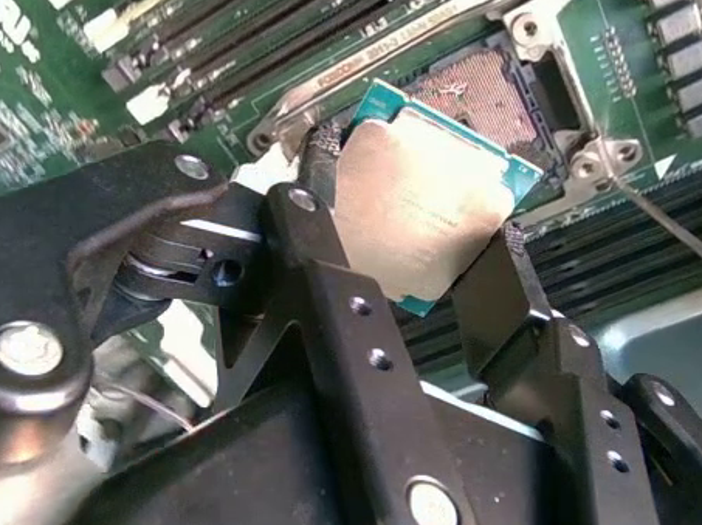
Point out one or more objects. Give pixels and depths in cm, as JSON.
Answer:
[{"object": "cpu", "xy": [420, 199], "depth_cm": 14.5}]

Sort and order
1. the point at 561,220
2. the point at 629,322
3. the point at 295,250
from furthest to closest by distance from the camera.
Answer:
the point at 629,322, the point at 561,220, the point at 295,250

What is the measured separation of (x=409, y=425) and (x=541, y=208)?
139mm

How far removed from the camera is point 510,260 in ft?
0.458

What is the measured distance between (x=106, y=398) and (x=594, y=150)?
0.236 meters

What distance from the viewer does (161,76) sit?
0.165m

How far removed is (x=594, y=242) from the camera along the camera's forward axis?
0.199m

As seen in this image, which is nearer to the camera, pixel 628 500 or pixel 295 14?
pixel 628 500

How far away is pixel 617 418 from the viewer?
0.093 metres

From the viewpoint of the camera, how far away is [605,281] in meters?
0.207

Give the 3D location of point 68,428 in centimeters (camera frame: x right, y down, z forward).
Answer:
(-2.9, 1.7, 6.3)

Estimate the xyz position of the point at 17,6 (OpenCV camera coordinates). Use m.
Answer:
(-0.091, -0.070, 0.165)

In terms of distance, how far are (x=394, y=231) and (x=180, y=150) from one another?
0.060 metres

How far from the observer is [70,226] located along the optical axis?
0.078 m

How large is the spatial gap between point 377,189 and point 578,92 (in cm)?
6.5

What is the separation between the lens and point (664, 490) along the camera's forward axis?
104 mm

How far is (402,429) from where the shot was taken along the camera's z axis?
0.226 feet

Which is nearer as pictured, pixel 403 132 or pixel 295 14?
pixel 403 132
